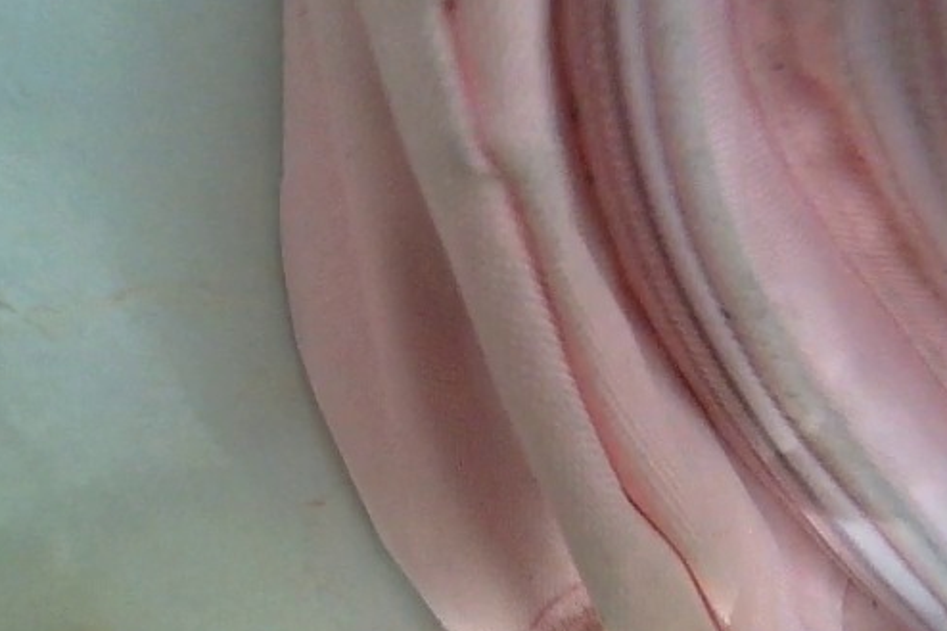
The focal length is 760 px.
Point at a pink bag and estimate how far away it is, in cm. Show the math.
Position in the image: (612, 386)
Endpoints: (359, 489), (887, 219)
Apparent size = √((887 - 359)² + (489 - 219)²) = 593 px
Real size ≈ 8.2 cm
Distance = focal length × real size / apparent size = 760 × 8.2 / 593 = 10.5 cm
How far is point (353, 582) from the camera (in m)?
0.122
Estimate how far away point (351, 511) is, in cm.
12.1
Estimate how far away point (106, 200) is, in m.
0.097
